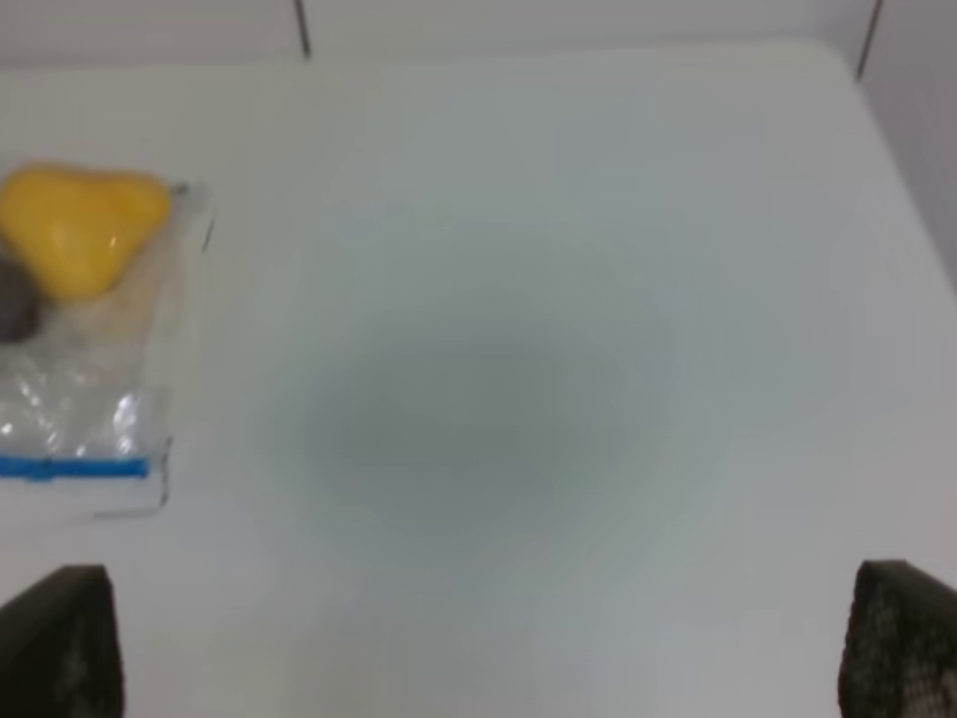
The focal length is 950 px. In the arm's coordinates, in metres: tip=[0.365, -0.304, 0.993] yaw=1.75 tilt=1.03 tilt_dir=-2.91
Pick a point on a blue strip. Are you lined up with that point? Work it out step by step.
Blue strip: pixel (94, 469)
Going straight down, the gripper lands: below the picture
Error right in the picture ≈ -0.191 m
Error up in the picture ≈ 0.189 m
Picture right, in the arm's axes = (cos(yaw), sin(yaw)) = (cos(1.75), sin(1.75)) = (-0.178, 0.984)
Picture up, in the arm's axes = (-sin(yaw), cos(yaw)) = (-0.984, -0.178)
Move = error right * picture right + error up * picture up = -0.191 * (-0.178, 0.984) + 0.189 * (-0.984, -0.178) = (-0.152, -0.222) m
Target = tip + move = (0.365, -0.304) + (-0.152, -0.222) = (0.213, -0.526) m
Length of the move = sqrt((-0.152)^2 + (-0.222)^2) = 0.269 m
Lined up (within 0.02 m)? 0.269 >= 0.02, so no
